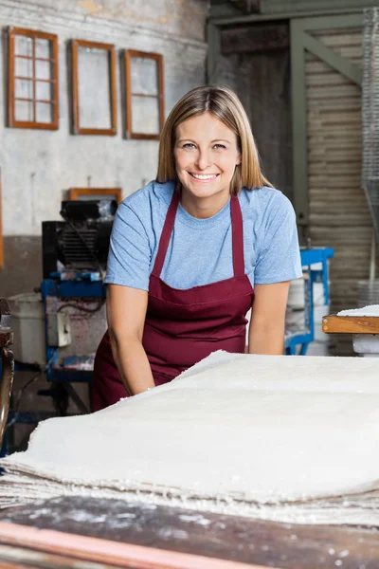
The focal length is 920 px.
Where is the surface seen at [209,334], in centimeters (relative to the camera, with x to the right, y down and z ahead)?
(6, 14, 256)

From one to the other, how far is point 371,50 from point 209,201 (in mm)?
6033

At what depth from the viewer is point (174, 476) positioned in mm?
1064

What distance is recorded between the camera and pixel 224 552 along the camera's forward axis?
88cm

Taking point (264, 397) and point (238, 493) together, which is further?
point (264, 397)

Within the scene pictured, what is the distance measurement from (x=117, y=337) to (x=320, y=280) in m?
4.16

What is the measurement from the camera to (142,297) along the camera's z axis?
2.32 meters

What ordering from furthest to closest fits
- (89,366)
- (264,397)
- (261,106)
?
(261,106) → (89,366) → (264,397)

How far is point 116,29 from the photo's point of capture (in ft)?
27.7

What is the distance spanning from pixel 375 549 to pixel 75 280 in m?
4.00

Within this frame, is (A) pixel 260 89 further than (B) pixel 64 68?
Yes

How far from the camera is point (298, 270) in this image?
245cm

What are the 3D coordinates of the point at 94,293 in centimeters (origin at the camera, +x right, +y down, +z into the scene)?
(-49, 5, 475)

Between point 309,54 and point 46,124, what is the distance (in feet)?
9.26

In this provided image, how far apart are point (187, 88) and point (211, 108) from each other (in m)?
7.18

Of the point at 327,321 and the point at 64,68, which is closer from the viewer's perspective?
the point at 327,321

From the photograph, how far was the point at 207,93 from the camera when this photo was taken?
2.24 meters

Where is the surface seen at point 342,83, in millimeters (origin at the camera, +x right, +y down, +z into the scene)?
(1482, -1941, 8953)

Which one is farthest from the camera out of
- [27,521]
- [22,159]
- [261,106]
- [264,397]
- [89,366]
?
[261,106]

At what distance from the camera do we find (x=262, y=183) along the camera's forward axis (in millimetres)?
2508

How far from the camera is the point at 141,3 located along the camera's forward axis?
28.7 ft

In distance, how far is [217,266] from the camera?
242 centimetres

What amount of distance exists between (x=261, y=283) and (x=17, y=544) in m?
1.57
